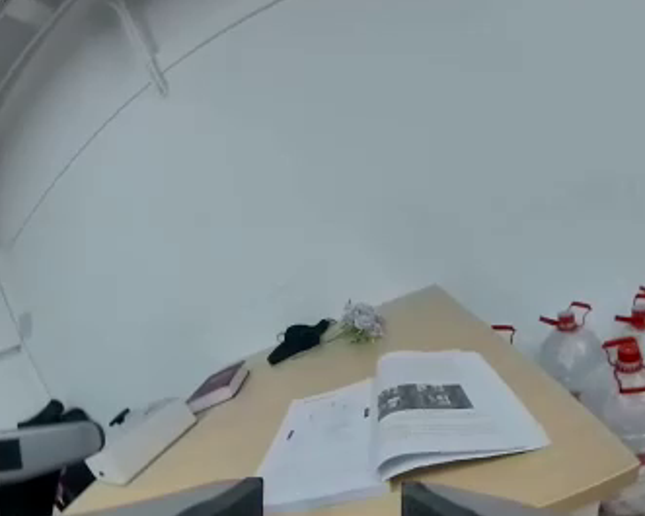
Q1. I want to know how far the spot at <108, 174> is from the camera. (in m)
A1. around 1.34 meters

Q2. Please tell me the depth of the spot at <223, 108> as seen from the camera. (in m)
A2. around 1.22 meters

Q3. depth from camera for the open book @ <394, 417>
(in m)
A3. around 0.28 meters

